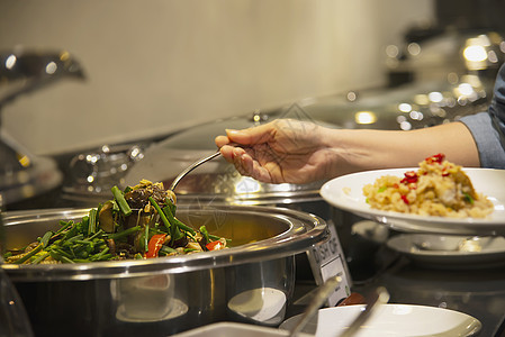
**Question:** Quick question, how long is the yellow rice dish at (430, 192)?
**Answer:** 0.16 metres.

